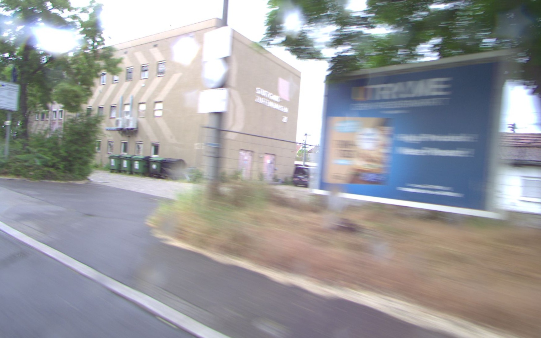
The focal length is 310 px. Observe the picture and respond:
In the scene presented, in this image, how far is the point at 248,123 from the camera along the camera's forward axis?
24.5m

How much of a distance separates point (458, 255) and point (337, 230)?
188cm

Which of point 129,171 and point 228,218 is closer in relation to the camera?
point 228,218

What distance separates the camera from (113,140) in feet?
90.3

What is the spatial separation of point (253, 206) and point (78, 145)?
37.3 feet

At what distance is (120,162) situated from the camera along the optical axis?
24.3 meters

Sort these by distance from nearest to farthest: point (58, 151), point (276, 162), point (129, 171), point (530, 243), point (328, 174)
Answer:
point (530, 243)
point (328, 174)
point (58, 151)
point (129, 171)
point (276, 162)

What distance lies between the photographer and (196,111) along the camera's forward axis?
854 inches

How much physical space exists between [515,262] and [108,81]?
31.3 meters

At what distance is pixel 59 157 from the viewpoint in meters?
13.4

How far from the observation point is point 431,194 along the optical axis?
19.5 feet

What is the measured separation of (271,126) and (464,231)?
22.6 meters

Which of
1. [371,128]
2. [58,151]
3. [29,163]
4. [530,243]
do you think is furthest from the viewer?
[58,151]

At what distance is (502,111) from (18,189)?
39.6 ft

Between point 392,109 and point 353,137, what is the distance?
3.32 ft

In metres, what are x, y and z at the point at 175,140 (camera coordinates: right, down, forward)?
(-6.88, -1.99, 22.78)

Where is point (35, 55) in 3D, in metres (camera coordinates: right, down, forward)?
(-8.99, -4.17, 12.16)

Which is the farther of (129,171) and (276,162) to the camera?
(276,162)

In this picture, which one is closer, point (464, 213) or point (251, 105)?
point (464, 213)

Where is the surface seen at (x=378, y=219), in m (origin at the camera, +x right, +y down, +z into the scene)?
(2.30, 1.03, 6.53)

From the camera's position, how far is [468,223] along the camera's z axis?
615 centimetres

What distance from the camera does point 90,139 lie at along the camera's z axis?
14596 mm

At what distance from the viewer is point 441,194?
19.2ft
